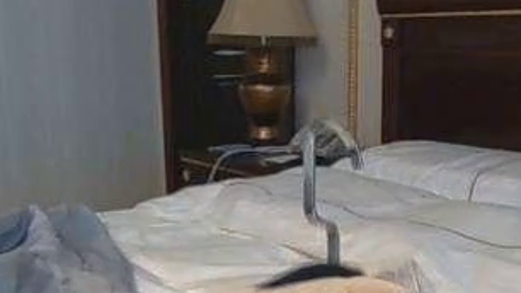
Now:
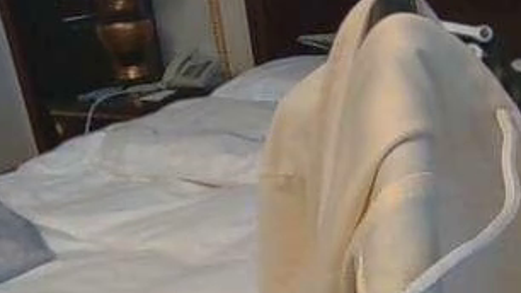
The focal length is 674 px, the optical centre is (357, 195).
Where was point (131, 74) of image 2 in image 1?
[263, 134]
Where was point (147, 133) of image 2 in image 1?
[261, 193]
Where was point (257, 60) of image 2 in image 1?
[385, 138]
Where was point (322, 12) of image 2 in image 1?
[458, 100]
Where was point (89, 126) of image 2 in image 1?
[212, 177]
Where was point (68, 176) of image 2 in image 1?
[178, 222]
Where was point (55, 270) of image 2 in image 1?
out of view
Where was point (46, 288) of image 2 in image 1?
out of view
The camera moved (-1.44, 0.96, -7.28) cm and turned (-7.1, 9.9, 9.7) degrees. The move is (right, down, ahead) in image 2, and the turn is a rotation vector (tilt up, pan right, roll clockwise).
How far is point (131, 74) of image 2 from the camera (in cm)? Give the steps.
In image 1: (263, 134)
Lens distortion: small
Without the rotation = (263, 134) rotated by (7.1, -9.9, -9.7) degrees = (121, 72)
Parallax in x = 121 − 131 = -10 px
Pixels from centre = 121 − 357 = -236 px
Depth = (focal length × move right − pixels from centre × move ahead) ÷ parallax = (674 × (-1.44) − (-236) × (-7.28)) ÷ (-10) = (-970.56 − 1718.08) ÷ (-10) = -2688.64 ÷ (-10) = 268.9 cm
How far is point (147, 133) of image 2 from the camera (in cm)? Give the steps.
In image 1: (261, 193)
Lens distortion: small
Without the rotation = (261, 193) rotated by (7.1, -9.9, -9.7) degrees = (131, 135)
Parallax in x = 131 − 147 = -16 px
Pixels from centre = 131 − 357 = -226 px
Depth = (focal length × move right − pixels from centre × move ahead) ÷ parallax = (674 × (-1.44) − (-226) × (-7.28)) ÷ (-16) = (-970.56 − 1645.28) ÷ (-16) = -2615.84 ÷ (-16) = 163.5 cm
